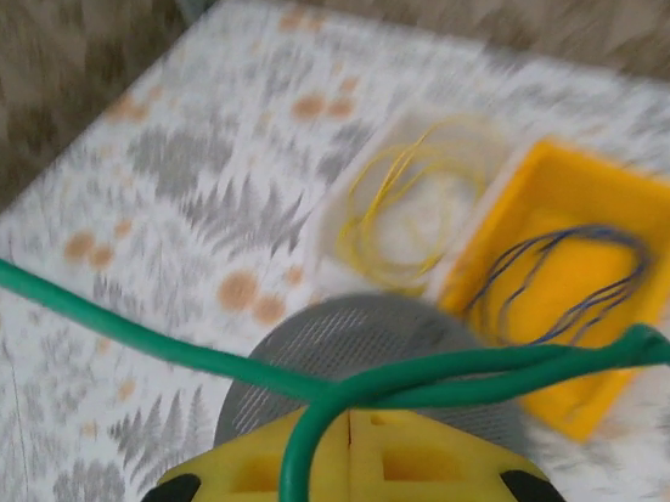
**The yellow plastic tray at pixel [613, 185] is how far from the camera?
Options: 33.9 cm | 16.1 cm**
33.9 cm

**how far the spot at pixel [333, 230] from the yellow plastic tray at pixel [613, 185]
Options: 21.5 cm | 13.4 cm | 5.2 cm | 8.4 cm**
21.5 cm

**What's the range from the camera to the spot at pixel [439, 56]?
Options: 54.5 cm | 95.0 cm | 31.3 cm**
54.5 cm

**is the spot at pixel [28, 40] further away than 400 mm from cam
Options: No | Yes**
Yes

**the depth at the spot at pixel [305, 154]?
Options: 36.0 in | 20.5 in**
20.5 in

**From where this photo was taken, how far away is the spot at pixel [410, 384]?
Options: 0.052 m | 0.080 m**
0.080 m

